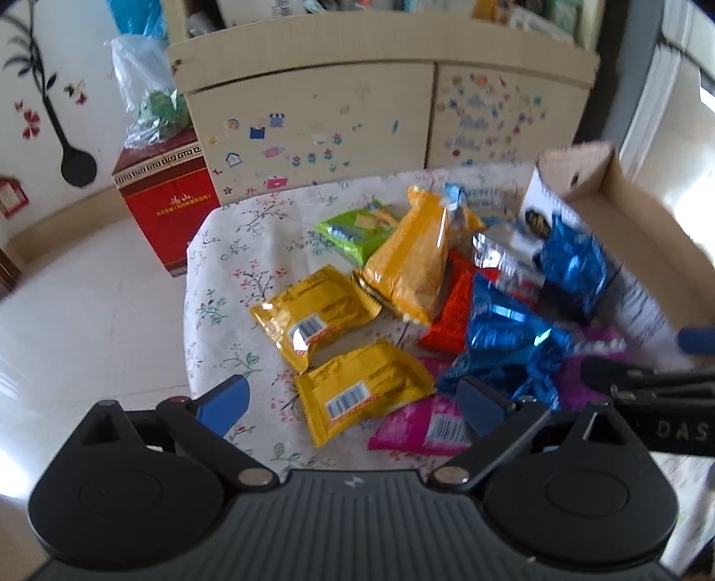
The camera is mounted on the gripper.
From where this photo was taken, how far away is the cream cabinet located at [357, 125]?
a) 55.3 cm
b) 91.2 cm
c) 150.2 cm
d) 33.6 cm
d
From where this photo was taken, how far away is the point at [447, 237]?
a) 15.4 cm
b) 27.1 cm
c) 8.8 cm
b
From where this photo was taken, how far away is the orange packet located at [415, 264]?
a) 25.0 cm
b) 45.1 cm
a
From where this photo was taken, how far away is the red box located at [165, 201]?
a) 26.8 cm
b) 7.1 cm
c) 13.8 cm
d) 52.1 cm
d
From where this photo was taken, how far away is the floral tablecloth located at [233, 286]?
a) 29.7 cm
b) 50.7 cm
a
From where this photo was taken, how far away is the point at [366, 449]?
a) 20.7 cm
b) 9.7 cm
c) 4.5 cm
a
